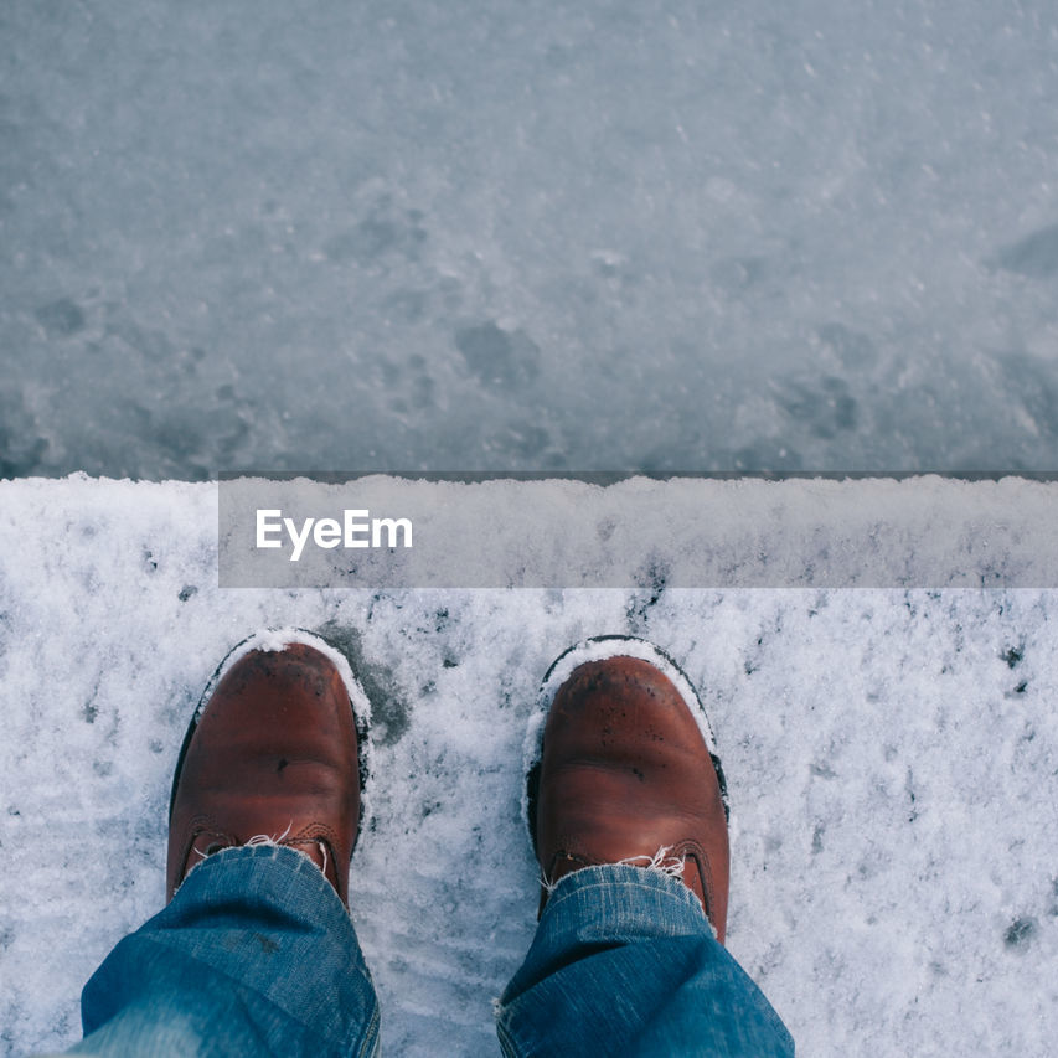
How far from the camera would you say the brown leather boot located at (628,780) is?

60.5 cm

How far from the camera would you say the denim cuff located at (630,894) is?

55.8 cm

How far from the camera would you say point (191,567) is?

63.3 cm

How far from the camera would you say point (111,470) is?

65.8 cm

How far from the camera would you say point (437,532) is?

63.9 cm

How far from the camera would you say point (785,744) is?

62.7 cm

